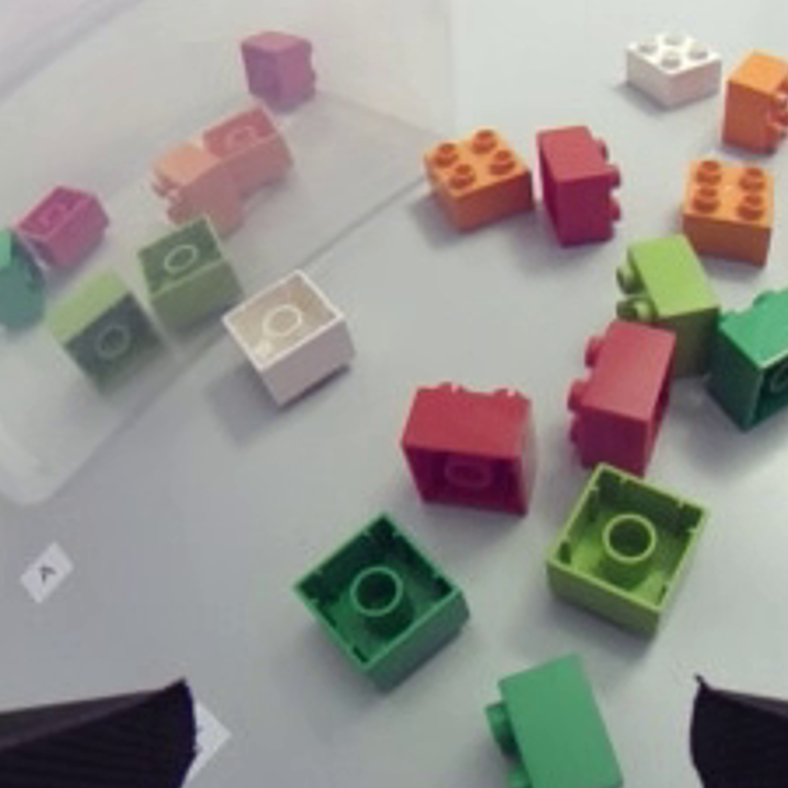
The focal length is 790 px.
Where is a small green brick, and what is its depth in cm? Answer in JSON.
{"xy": [555, 733], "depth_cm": 16.4}
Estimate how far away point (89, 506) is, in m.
0.253
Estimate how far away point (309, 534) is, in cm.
23.4
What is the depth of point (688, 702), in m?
0.192
